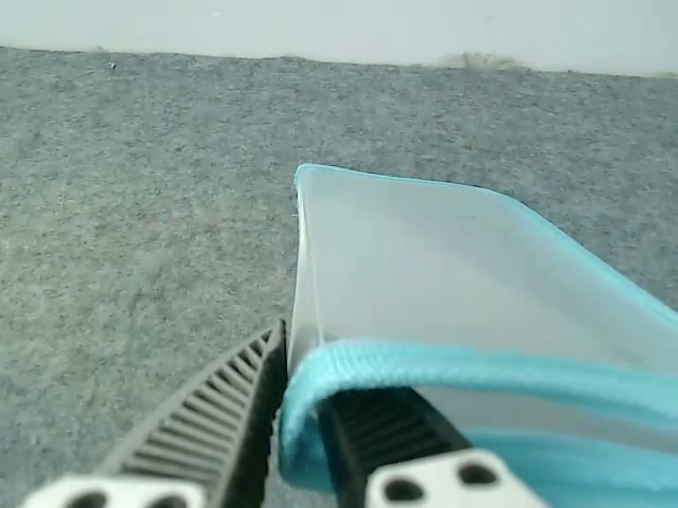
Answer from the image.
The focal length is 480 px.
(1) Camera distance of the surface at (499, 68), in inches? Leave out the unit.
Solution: 13.5
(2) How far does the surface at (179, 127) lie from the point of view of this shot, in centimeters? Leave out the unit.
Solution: 29.9
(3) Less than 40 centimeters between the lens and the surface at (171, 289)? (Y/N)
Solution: Y
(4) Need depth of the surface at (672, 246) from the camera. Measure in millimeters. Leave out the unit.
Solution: 248
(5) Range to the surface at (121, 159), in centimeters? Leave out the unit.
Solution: 28.4
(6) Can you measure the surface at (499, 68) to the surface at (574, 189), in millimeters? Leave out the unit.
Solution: 122
